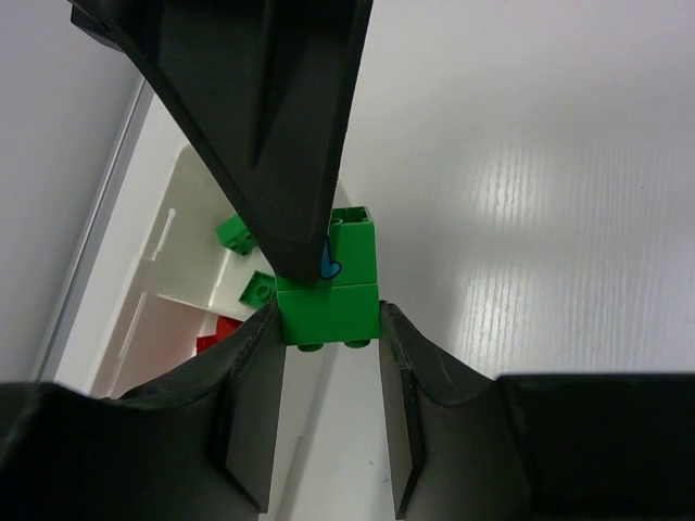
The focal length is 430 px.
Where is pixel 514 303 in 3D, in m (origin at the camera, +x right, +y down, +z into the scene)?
(0.121, 0.031, 0.315)

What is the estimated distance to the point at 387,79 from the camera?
1.326 feet

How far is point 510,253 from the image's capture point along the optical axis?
0.325 meters

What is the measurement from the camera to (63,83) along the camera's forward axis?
475mm

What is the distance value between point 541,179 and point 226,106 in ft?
0.941

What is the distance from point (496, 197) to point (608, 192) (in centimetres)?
8.0

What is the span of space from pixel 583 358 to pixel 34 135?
566mm

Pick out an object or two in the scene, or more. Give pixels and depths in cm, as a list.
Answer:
- white tray (185, 255): 36.1 cm

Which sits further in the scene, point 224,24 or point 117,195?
point 117,195

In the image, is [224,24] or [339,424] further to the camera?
[339,424]

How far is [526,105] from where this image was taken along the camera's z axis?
0.353 m

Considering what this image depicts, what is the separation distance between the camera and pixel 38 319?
479 mm

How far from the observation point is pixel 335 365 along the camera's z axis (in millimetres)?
344

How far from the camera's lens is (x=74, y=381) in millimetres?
426

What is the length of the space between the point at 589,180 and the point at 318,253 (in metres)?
0.281

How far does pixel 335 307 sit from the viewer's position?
0.135m

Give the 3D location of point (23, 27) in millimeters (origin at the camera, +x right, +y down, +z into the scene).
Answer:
(-336, -239, 433)

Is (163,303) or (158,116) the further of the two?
(158,116)
